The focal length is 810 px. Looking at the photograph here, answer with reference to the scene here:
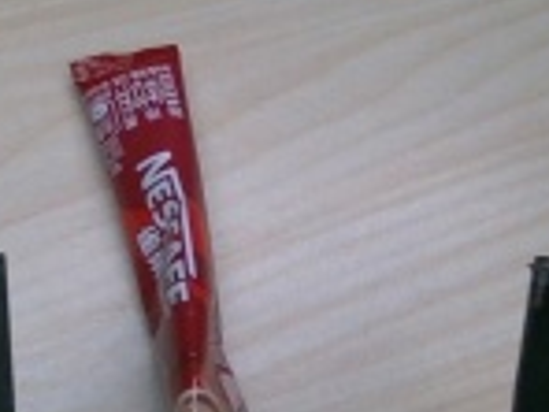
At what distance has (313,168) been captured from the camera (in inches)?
8.08

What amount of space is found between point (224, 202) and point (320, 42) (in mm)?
62

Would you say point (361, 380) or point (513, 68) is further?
point (513, 68)

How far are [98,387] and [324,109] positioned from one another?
0.10 meters

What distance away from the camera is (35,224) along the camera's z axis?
18.6 cm

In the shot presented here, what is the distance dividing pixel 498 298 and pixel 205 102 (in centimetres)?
8.8

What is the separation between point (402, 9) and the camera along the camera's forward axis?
0.24 m

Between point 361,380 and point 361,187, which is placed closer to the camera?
point 361,380

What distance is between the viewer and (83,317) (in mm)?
174

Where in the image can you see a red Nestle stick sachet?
[191, 365]

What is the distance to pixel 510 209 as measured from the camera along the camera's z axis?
20.5 cm

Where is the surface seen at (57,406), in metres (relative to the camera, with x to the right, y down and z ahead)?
(-0.045, 0.042, 0.162)

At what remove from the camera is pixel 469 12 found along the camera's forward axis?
0.805 ft

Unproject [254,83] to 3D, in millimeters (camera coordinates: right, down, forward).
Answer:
(-6, -32, 219)

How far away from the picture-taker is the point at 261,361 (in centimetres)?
17.3

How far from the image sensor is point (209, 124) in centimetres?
20.9

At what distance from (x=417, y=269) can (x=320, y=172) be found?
3.4cm
